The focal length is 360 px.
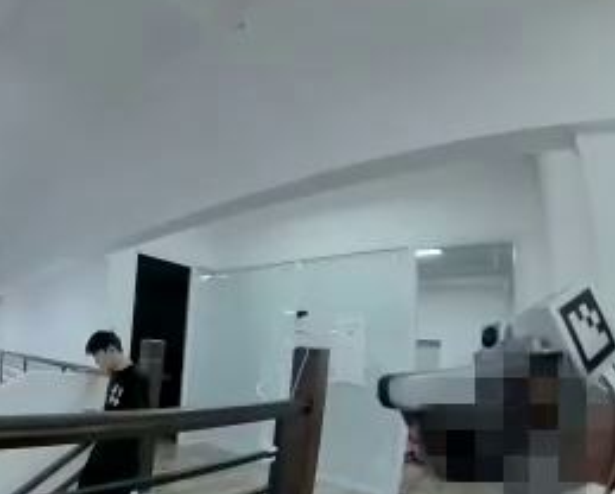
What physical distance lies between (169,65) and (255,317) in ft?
9.43

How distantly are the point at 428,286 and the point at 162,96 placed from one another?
4.02 meters

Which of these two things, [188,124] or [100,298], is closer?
[188,124]

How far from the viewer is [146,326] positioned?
374.4 centimetres

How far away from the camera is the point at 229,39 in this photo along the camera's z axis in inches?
106.83

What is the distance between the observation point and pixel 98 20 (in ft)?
7.56

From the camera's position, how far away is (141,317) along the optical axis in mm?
3709

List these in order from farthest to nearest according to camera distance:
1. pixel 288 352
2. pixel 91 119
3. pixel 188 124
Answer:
1. pixel 288 352
2. pixel 91 119
3. pixel 188 124

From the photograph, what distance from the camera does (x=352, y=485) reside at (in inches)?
126.84

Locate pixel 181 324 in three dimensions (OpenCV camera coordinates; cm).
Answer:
(-150.8, 92.4, 422.1)

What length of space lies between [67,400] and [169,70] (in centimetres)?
279.6

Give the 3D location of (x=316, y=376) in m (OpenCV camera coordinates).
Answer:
(0.073, 0.637, 1.808)

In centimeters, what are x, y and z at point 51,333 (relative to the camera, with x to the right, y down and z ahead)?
(-306.8, 95.0, 354.5)

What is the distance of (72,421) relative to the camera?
0.66m

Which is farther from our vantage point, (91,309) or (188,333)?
(188,333)

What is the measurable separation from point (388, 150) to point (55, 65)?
8.658 ft

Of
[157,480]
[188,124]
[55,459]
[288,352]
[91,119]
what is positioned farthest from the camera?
[288,352]

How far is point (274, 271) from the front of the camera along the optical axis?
178.77 inches

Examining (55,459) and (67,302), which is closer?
(55,459)

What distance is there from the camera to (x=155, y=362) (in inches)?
96.82

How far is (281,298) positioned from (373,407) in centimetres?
162.5

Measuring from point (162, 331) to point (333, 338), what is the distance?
196.3cm

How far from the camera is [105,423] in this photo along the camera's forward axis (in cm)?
73.7
